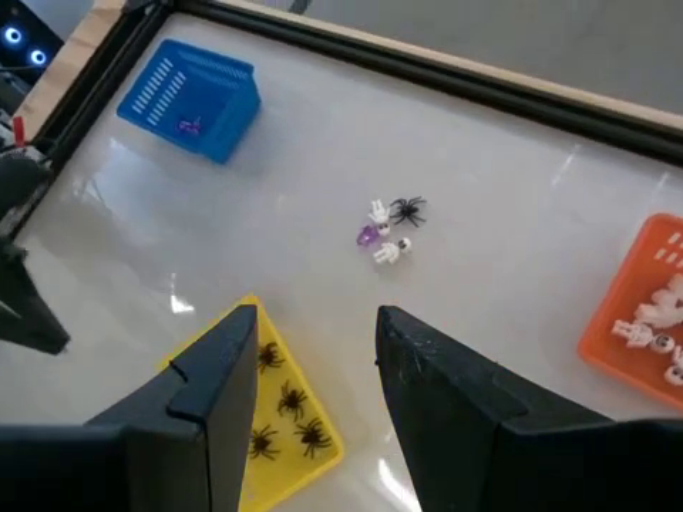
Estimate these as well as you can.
- Align with the yellow basket at (x=276, y=477): left or right?
A. left B. right
- A
- Based on this wrist cam shot, is the orange basket at (x=678, y=248) left of where the TCP is now?
A. Yes B. No
- B
- Looking at the wrist camera feed, what's the up/down separation between the black spider at (x=292, y=397) and the gripper's pointing line?
A. 8.2 inches down B. 8.2 inches up
- A
- If the gripper moves 5 inches in the direction it points, is it still short of the orange basket at (x=678, y=248), or not?
A. No B. Yes
- B
- Would the black spider at (x=292, y=397) remain out ahead of the end effector after it moves 23 inches forward?
A. Yes B. No
- B
